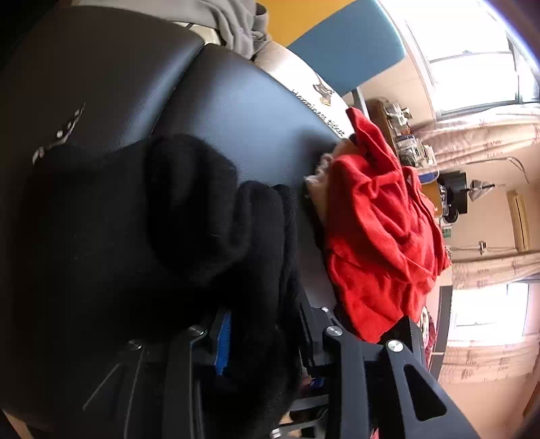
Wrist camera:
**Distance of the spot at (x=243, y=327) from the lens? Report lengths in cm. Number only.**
10.2

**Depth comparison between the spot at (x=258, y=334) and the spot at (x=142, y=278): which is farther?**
spot at (x=142, y=278)

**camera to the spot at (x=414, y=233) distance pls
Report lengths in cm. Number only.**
31.0

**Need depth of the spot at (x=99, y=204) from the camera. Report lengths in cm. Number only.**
11.9

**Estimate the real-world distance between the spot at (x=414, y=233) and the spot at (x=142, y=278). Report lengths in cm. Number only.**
40.3

